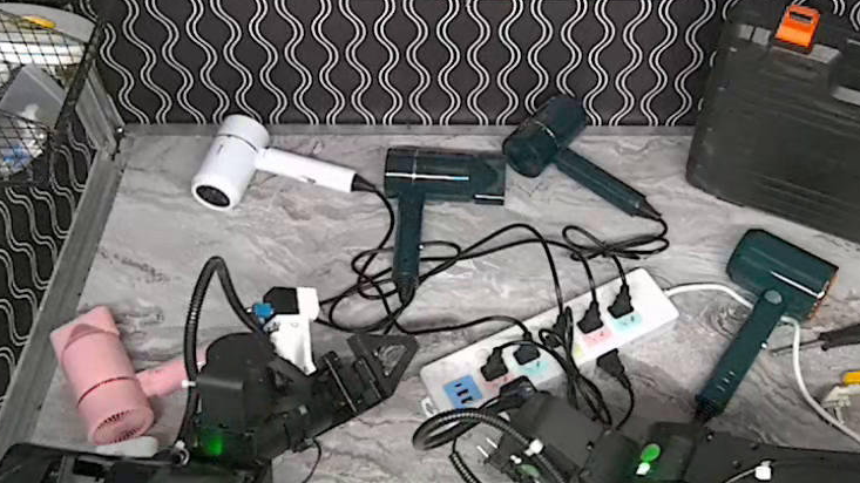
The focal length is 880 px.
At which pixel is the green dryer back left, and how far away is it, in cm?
(414, 175), 110.9 cm
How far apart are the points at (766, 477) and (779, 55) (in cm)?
53.7
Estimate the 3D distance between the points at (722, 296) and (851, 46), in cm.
32.2
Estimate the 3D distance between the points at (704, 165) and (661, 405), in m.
0.315
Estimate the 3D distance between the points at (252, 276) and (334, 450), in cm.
26.2
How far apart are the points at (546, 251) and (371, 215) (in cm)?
27.4
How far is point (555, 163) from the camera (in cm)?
115.2
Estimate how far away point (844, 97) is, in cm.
95.2
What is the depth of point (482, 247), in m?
1.033
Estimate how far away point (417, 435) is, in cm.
65.0
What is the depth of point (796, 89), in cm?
96.0
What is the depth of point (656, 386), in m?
0.984
